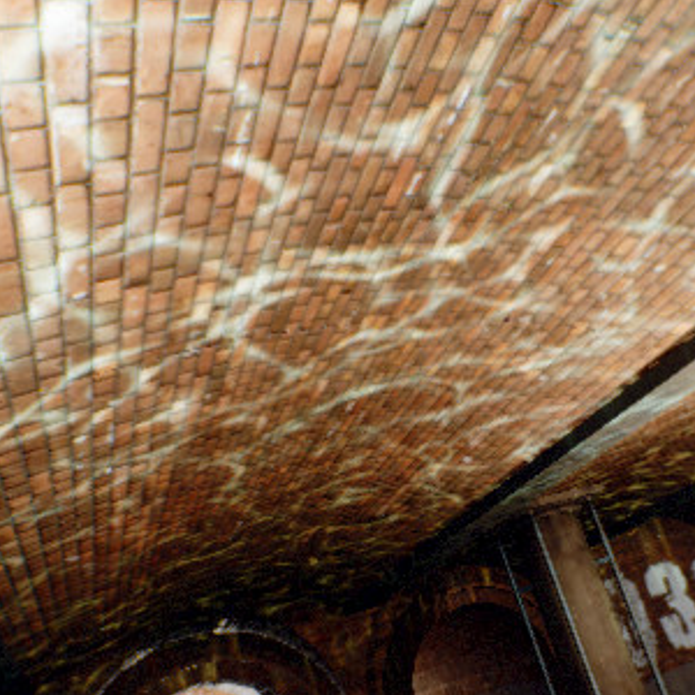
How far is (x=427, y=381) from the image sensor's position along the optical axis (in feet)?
16.6

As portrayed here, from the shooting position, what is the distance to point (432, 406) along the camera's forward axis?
5435 millimetres

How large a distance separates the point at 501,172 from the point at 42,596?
17.0ft

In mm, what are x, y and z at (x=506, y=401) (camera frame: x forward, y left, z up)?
(5489, -1215, -432)

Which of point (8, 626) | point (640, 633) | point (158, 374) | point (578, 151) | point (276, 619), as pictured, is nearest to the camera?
point (578, 151)

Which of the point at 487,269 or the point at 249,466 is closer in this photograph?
the point at 487,269

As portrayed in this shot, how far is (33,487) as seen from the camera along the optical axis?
4.32m

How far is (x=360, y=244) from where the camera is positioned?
11.4ft

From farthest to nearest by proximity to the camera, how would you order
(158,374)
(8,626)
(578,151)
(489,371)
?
(8,626) → (489,371) → (158,374) → (578,151)

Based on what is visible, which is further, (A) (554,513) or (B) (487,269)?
(A) (554,513)

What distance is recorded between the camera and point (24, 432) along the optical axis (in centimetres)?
372

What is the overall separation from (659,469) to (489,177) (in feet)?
27.5

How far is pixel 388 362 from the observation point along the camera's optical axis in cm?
467

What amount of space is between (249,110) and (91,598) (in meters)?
5.95

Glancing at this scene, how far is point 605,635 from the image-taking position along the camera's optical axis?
30.9 feet

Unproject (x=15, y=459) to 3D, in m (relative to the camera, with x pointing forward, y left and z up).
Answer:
(3.92, 1.61, -0.60)

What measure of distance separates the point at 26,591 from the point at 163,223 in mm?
4271

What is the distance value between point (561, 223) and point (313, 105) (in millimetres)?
1577

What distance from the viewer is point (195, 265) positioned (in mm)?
3188

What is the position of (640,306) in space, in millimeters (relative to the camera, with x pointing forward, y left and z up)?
(4459, -1818, 234)

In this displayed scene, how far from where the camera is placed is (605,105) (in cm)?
306

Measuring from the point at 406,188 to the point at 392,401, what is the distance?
2.27 meters

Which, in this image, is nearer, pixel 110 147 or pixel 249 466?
pixel 110 147
